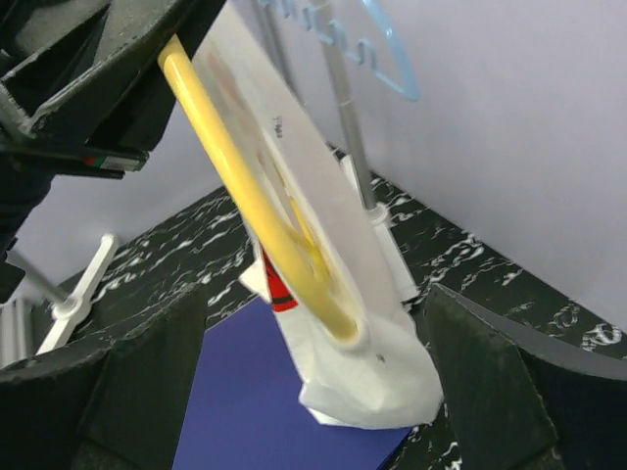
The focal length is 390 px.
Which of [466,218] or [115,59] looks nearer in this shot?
[115,59]

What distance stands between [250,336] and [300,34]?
0.572 metres

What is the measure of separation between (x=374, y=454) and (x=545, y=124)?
0.413 metres

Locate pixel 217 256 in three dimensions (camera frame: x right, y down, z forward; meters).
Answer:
(-0.196, 0.033, 0.750)

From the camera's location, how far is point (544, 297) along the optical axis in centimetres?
53.8

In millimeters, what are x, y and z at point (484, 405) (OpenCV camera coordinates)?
(41, 41, 93)

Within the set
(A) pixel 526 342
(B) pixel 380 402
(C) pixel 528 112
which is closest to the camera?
(A) pixel 526 342

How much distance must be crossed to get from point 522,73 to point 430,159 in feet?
0.740

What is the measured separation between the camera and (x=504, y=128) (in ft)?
1.511

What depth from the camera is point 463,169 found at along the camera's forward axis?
56.5cm

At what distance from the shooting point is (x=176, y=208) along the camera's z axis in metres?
0.881

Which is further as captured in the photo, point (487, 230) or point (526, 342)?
point (487, 230)

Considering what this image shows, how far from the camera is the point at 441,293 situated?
0.126 m

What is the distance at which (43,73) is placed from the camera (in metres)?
0.141

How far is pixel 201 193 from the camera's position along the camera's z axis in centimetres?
89.6

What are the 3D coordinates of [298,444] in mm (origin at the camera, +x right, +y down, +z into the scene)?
(-22, 239, 445)

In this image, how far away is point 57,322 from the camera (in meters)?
0.694

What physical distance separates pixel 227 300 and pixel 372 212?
0.968ft

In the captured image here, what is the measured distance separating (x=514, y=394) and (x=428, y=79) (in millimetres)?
517

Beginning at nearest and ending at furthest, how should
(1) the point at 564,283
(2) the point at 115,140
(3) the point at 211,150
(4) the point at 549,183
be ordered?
(3) the point at 211,150 → (2) the point at 115,140 → (4) the point at 549,183 → (1) the point at 564,283

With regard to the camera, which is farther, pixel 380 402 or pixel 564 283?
pixel 564 283

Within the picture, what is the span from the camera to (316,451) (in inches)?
17.21

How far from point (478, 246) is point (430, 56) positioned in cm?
30.2
